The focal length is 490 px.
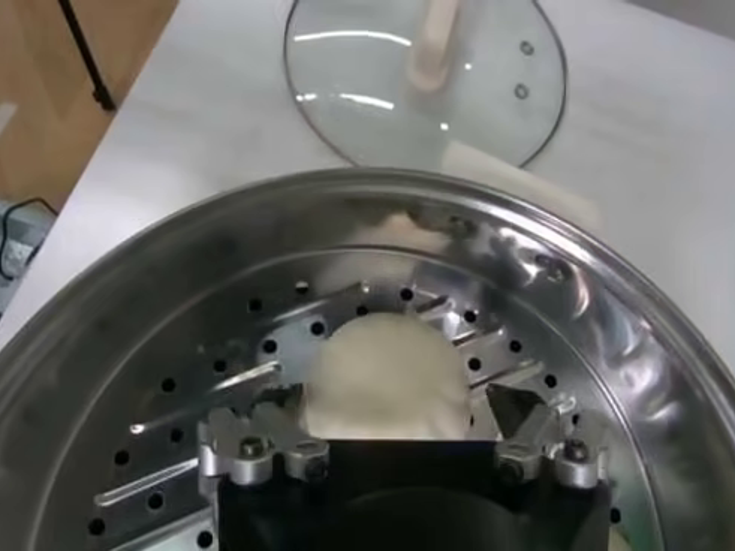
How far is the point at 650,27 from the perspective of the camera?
20.94 inches

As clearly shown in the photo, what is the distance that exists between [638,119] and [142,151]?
0.48 meters

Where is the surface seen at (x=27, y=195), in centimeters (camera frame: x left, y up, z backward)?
(82.8, 19.5, -119.6)

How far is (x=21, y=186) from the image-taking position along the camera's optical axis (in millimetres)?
1202

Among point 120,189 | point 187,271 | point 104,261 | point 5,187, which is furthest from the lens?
point 5,187

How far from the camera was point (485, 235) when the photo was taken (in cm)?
22.2

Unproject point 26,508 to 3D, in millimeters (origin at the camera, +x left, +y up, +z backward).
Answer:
(136, -93, -195)

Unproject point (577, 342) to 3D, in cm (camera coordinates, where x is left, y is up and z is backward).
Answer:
(-10.4, -3.3, -24.2)

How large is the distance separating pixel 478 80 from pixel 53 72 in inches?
51.58

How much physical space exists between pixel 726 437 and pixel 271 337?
193 millimetres

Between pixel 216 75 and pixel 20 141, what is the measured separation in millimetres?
1086

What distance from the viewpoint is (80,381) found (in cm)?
20.1

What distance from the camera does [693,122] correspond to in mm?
501

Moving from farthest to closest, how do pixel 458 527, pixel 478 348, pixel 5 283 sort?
1. pixel 5 283
2. pixel 478 348
3. pixel 458 527

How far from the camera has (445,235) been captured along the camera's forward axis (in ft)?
0.77

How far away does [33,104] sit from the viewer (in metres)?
1.27

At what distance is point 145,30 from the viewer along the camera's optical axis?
1.36 metres

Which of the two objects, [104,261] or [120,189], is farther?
[120,189]

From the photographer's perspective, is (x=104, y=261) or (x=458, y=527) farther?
(x=104, y=261)

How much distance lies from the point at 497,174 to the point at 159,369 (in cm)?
18.2

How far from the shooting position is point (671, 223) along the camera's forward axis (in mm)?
461

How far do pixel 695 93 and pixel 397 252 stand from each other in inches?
17.98

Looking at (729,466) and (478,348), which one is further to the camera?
(478,348)
